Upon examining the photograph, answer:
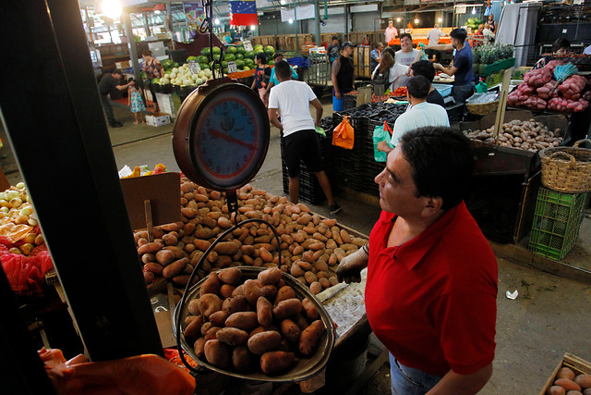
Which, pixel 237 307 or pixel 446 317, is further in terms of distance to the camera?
pixel 237 307

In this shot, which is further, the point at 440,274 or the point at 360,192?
the point at 360,192

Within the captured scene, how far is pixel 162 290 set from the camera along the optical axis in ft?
8.13

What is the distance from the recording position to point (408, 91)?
11.7ft

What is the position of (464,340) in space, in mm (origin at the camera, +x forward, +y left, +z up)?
(1248, -547, -465)

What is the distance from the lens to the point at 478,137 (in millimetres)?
4207

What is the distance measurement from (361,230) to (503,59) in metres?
8.65

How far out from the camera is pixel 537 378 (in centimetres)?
271

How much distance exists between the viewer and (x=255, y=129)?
5.26ft

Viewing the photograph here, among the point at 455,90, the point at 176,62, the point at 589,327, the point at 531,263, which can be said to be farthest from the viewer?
the point at 176,62

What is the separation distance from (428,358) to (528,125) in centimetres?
415

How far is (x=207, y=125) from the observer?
143 centimetres

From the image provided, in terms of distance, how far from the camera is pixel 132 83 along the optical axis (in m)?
9.97

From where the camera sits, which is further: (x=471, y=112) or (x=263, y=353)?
(x=471, y=112)

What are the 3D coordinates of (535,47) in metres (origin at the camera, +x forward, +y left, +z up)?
(12.70, -7.92, 4.95)

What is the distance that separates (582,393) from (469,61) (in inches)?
217

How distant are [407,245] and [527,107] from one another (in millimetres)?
5048

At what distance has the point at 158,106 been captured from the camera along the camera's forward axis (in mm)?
11227

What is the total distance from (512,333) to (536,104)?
3.54m

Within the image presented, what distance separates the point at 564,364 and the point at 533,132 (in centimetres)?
302

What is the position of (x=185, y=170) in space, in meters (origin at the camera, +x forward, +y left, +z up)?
(1.47, 0.42, 0.10)

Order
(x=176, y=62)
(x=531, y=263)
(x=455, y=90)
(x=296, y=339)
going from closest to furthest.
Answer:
(x=296, y=339)
(x=531, y=263)
(x=455, y=90)
(x=176, y=62)

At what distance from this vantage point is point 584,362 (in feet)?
7.39
